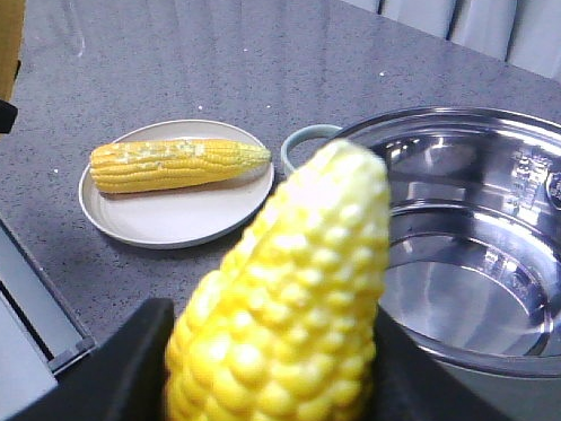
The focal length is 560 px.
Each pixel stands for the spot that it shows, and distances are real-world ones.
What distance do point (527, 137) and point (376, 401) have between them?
38.2 centimetres

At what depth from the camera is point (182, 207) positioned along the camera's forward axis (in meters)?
0.553

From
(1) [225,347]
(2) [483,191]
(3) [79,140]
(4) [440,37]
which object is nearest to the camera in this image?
(1) [225,347]

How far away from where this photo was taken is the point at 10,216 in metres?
0.559

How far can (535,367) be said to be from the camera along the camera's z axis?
276 millimetres

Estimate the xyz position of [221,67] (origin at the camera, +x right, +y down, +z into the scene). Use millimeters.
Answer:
(-83, -203, 783)

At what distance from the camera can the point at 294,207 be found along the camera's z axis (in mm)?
88

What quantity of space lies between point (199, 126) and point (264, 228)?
1.854ft

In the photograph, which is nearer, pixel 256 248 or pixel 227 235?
pixel 256 248

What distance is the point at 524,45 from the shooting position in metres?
0.741

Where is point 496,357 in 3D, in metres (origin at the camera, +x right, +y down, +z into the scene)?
(0.106, 0.073, 0.283)

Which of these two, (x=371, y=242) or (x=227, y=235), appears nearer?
(x=371, y=242)

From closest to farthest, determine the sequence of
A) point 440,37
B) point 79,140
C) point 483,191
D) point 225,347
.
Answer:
point 225,347
point 483,191
point 79,140
point 440,37

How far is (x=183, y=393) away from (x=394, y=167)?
0.384 m

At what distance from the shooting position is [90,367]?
8.6 cm

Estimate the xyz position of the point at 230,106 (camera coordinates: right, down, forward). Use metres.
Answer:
(-0.063, -0.132, 0.703)

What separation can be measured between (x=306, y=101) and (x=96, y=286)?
357mm

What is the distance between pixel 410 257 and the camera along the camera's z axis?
47.9 cm

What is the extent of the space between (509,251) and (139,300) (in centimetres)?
30.2

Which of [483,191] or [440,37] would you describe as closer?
[483,191]

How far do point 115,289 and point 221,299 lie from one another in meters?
0.420

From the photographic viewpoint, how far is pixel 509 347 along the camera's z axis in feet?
1.389

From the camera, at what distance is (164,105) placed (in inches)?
27.94
